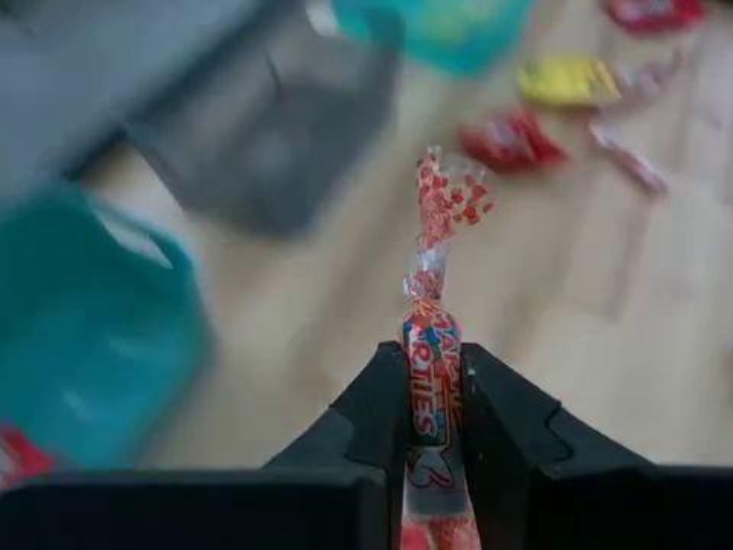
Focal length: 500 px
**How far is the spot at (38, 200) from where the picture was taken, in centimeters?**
Approx. 28.9 cm.

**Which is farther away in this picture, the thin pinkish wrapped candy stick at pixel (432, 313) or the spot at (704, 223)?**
The spot at (704, 223).

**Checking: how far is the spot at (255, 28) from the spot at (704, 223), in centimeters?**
Approx. 39.3 cm.

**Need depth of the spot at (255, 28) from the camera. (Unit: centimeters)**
Approx. 43.3 cm.

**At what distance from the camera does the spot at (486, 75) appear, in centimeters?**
Approx. 45.7 cm.

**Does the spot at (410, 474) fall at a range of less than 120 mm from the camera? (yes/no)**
Yes.

